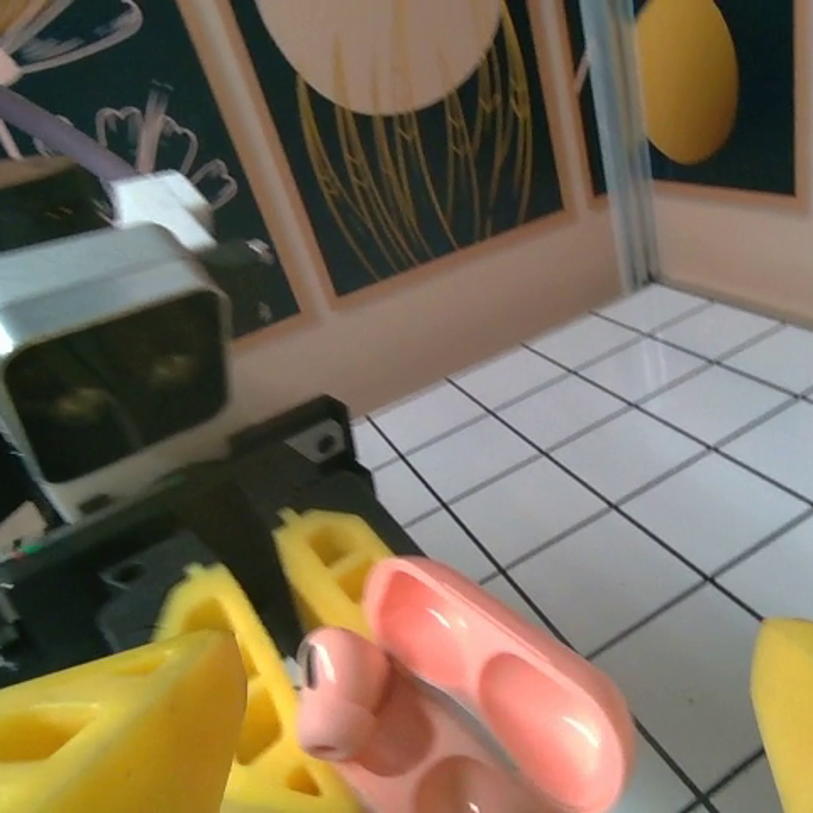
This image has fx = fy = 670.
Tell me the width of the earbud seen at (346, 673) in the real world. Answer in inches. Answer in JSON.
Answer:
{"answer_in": 0.6}
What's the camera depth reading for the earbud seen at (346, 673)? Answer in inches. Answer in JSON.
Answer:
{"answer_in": 4.5}
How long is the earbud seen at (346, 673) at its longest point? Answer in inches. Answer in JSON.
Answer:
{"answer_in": 0.8}
